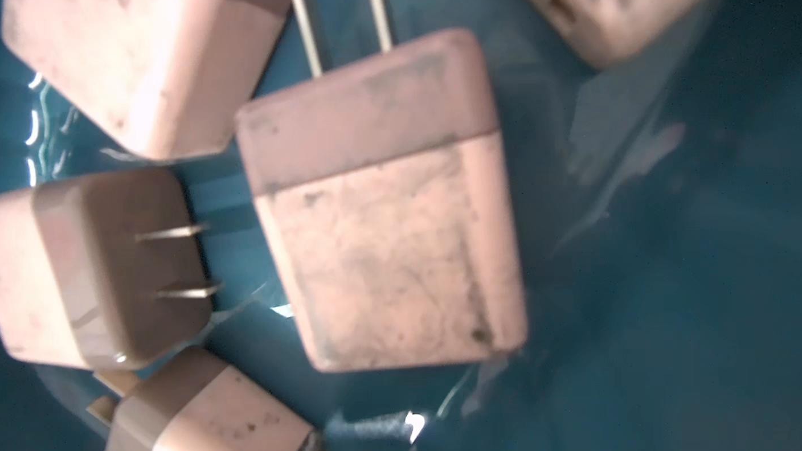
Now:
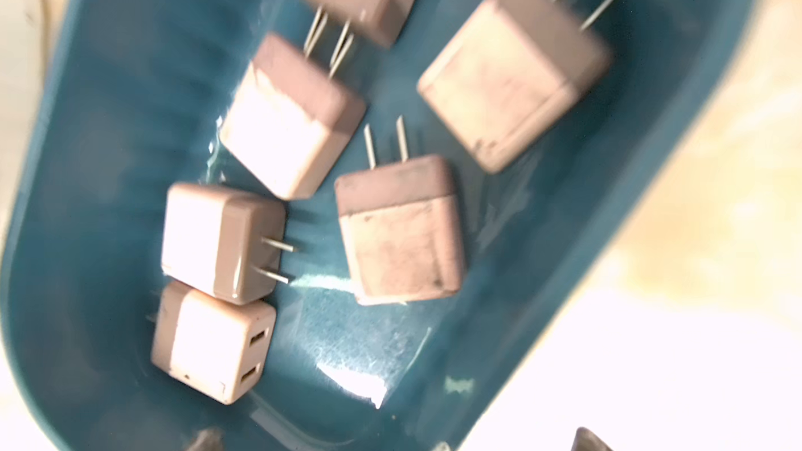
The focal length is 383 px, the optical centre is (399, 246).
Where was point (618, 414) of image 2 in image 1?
out of view
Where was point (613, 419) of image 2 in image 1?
out of view
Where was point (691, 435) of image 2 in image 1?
out of view
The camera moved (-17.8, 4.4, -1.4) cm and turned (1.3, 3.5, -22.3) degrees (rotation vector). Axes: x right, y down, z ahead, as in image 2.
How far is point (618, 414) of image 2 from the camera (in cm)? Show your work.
In image 1: out of view, so can't triangulate
Estimated depth ≈ 14.3 cm
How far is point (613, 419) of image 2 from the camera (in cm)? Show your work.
In image 1: out of view, so can't triangulate
Estimated depth ≈ 14.4 cm
